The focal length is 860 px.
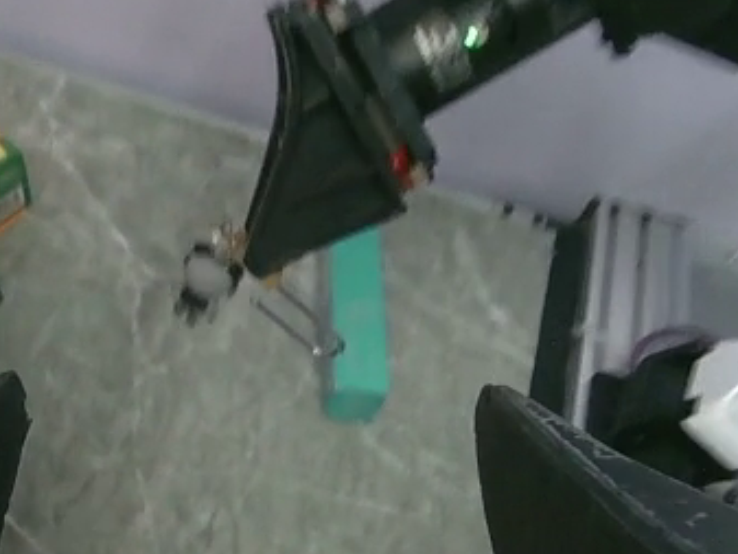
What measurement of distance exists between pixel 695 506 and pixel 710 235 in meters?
0.80

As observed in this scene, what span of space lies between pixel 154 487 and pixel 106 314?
150 mm

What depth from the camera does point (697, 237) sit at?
0.84m

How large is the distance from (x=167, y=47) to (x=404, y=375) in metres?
0.39

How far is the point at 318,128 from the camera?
0.38 m

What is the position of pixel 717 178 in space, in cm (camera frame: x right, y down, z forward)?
(30.5, -8.6, 79.0)

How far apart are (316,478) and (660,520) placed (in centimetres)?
55.1

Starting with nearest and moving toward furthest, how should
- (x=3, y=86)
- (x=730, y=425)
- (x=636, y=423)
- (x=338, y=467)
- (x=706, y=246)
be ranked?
(x=730, y=425) < (x=636, y=423) < (x=338, y=467) < (x=3, y=86) < (x=706, y=246)

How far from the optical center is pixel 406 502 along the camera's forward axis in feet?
2.05

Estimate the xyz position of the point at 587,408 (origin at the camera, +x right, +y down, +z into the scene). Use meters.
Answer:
(0.174, 0.106, 0.705)

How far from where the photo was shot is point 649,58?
70.9cm

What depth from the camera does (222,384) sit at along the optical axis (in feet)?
2.13

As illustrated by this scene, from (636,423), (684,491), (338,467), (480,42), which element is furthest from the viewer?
(338,467)

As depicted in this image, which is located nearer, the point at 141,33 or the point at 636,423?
the point at 636,423

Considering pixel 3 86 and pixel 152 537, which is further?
pixel 3 86

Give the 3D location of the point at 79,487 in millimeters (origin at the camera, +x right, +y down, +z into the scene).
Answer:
(-203, 147, 580)

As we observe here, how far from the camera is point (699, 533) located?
0.09m

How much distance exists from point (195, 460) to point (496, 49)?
1.223ft

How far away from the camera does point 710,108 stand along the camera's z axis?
0.73m

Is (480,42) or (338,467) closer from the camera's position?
(480,42)

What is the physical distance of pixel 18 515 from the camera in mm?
560

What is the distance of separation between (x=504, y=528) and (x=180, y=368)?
1.788 ft

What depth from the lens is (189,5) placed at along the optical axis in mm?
765
